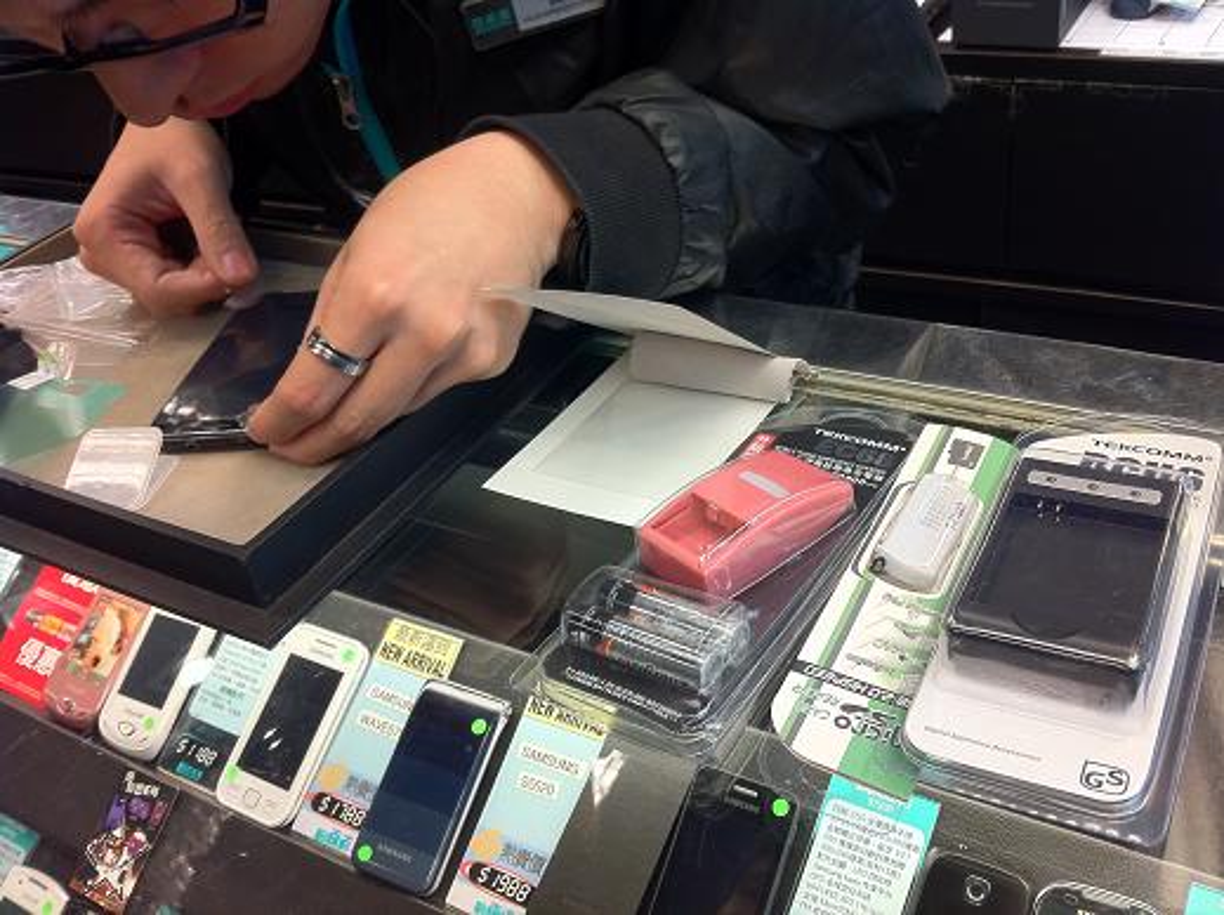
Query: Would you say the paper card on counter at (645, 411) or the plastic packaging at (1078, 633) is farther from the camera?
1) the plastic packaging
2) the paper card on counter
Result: 2)
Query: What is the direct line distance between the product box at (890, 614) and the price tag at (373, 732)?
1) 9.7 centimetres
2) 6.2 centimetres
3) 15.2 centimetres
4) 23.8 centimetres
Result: 4)
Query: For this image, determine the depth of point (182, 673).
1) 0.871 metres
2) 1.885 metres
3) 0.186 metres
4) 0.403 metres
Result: 1)
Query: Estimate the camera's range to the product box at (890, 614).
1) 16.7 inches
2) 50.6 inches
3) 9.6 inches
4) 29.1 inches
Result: 4)
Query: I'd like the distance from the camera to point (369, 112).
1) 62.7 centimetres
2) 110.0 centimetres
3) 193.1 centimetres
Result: 2)
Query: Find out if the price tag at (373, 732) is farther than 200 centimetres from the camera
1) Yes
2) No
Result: 2)
